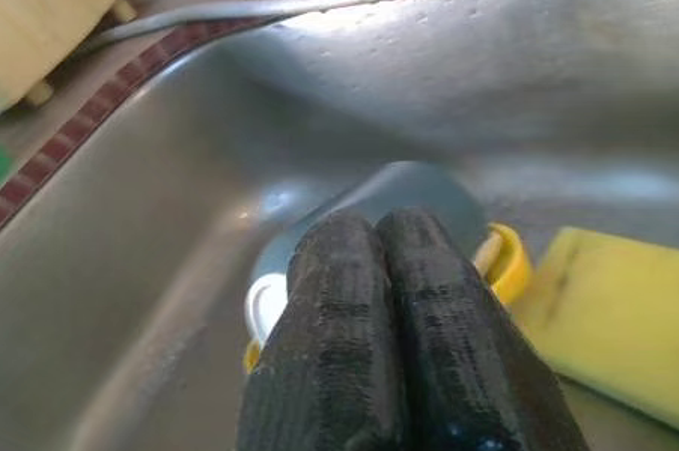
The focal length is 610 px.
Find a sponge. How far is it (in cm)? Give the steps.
Position in the image: (660, 326)
Edges: (609, 395), (675, 250)
Apparent size = sqrt((675 - 609)^2 + (395 - 250)^2) = 159 px
Real size: about 6.8 cm
Distance from the camera = focal length * real size / apparent size = 610 * 6.8 / 159 = 26.1 cm
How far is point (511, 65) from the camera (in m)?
0.301
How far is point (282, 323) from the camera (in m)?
0.069
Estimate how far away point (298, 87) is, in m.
0.396
